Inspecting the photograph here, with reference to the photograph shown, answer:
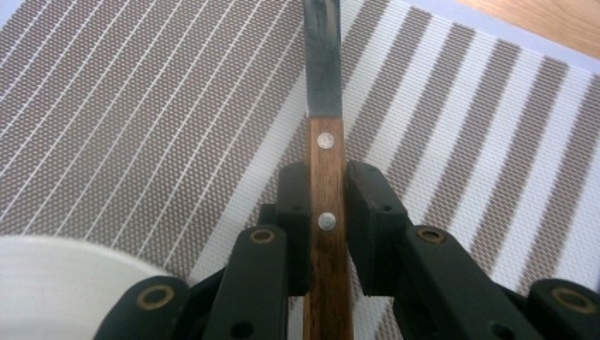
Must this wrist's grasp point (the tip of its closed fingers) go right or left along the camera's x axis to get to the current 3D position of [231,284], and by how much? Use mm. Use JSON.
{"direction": "left", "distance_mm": 21}

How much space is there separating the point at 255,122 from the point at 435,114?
3.31 inches

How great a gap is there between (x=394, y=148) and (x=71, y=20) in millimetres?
177

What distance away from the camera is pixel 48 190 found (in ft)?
0.459

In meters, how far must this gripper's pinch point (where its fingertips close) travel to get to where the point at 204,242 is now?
0.059

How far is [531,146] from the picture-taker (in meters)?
0.139

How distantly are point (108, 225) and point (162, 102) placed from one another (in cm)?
6.1

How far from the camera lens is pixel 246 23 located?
0.156 m

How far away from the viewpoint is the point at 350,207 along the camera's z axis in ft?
0.290

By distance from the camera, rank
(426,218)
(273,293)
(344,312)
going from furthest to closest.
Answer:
1. (426,218)
2. (344,312)
3. (273,293)

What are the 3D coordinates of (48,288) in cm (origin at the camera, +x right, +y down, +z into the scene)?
(-8.2, 3.9, 10.0)

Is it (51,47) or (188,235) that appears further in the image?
(51,47)

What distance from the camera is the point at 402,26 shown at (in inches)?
6.05

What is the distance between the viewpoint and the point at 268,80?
149 millimetres

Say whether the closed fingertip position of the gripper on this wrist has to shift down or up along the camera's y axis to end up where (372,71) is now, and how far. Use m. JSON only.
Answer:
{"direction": "up", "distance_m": 0.054}

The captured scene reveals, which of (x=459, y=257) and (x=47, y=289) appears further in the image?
(x=47, y=289)

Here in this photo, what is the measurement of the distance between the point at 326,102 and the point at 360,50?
68mm

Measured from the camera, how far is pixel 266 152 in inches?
5.56

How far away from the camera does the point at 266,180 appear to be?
138mm

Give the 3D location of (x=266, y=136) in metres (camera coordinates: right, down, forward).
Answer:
(-0.015, -0.015, 0.143)

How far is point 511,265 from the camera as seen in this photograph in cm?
12.8

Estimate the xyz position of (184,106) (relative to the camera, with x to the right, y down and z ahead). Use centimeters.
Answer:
(-5.5, -3.0, 14.6)

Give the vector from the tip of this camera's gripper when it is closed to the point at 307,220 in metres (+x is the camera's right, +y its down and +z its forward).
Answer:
(-0.007, 0.006, -0.037)

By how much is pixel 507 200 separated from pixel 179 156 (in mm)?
148

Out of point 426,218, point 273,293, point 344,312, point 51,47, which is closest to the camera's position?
point 273,293

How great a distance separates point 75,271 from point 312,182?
0.270 ft

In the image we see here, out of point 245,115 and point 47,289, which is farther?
point 245,115
